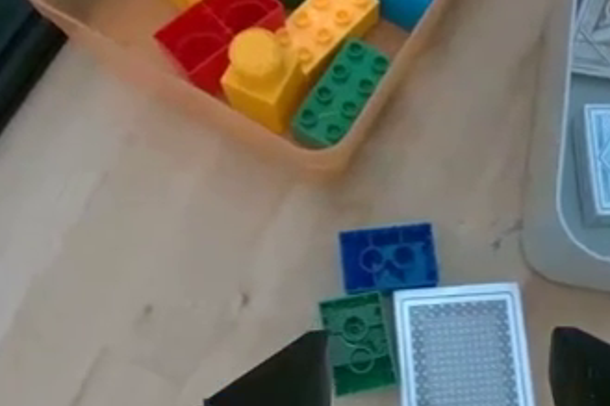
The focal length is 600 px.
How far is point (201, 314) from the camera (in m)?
0.316
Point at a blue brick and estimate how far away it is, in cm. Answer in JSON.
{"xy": [388, 256], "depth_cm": 31.2}
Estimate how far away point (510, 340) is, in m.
0.305
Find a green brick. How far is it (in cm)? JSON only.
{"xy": [356, 345], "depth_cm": 29.5}
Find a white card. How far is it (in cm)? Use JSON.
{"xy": [470, 373], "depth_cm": 30.0}
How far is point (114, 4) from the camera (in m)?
0.351
